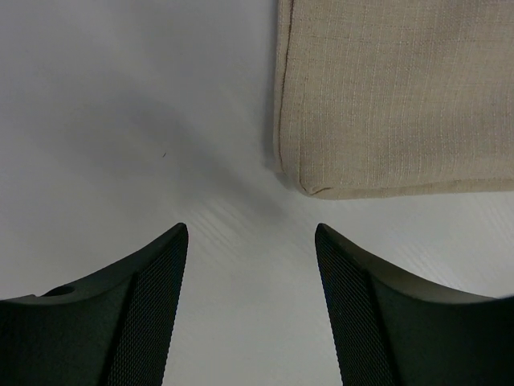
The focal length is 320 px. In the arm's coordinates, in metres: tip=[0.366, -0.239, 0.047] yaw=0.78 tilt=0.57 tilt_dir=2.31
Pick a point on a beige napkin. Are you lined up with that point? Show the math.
Beige napkin: at (395, 90)
Going straight down, the gripper lands at: (249, 209)
Error right in the picture ~ 0.075 m
Error up in the picture ~ 0.065 m
Picture right, in the arm's axes = (cos(yaw), sin(yaw)) = (cos(0.78), sin(0.78)) = (0.711, 0.703)
Picture up, in the arm's axes = (-sin(yaw), cos(yaw)) = (-0.703, 0.711)
Move = error right * picture right + error up * picture up = 0.075 * (0.711, 0.703) + 0.065 * (-0.703, 0.711) = (0.008, 0.099) m
New position = tip + move = (0.366, -0.239) + (0.008, 0.099) = (0.374, -0.140) m
Distance to move = sqrt(0.008**2 + 0.099**2) = 0.099 m
Lined up (within 0.02 m)? 0.099 >= 0.02, so no
